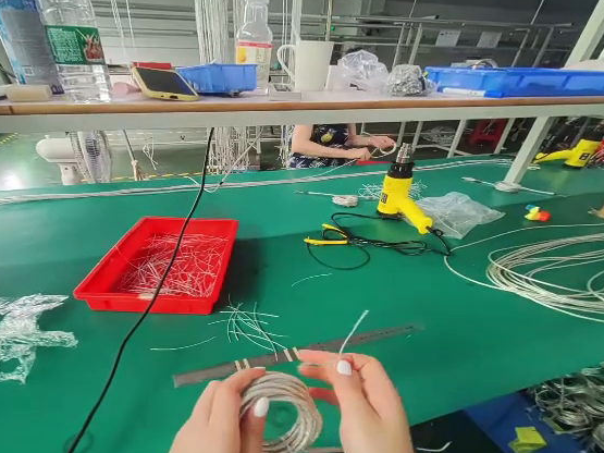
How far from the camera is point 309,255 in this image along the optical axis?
0.84 metres

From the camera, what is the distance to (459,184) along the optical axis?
1.46 m

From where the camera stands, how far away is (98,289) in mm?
614

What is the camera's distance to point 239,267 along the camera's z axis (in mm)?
788

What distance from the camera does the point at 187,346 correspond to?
545mm

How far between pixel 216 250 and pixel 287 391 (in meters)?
0.59

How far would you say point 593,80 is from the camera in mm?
818

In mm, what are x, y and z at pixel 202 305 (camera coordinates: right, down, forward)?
(-184, 191, 625)

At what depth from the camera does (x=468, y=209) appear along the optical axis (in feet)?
3.81

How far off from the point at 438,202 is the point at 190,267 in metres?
0.85

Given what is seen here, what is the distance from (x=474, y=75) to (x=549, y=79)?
0.15 metres

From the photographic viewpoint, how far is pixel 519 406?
1083 millimetres

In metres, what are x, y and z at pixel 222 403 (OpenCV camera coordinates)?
(-0.058, 0.169, 0.247)

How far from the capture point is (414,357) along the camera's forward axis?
0.57m

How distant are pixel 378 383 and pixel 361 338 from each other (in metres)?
0.34

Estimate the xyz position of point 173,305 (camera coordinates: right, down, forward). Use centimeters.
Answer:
(-23.1, 18.7, 60.4)

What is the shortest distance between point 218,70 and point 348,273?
0.57 meters
